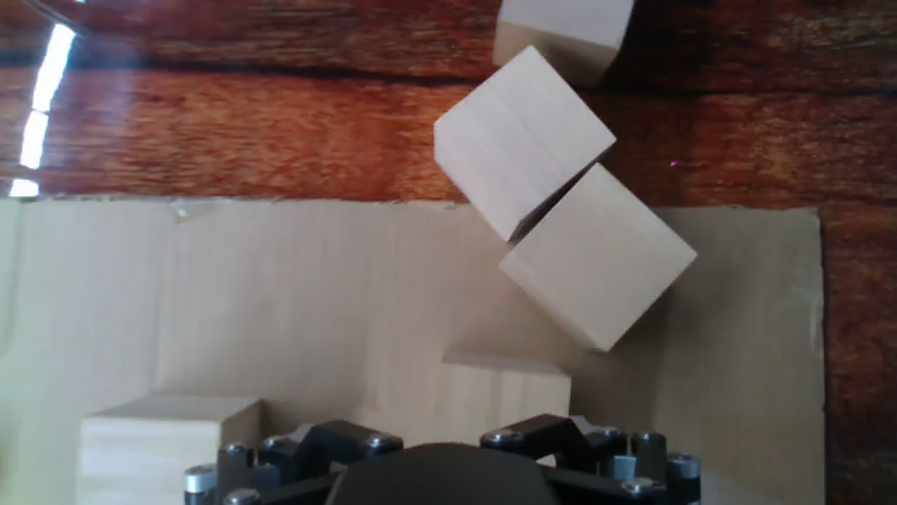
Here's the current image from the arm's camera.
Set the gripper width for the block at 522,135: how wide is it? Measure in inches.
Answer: 3.0 in
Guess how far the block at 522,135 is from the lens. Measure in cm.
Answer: 29.0 cm
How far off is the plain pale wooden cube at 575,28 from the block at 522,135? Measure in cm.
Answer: 5.6 cm
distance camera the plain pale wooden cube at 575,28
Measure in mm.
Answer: 294 mm
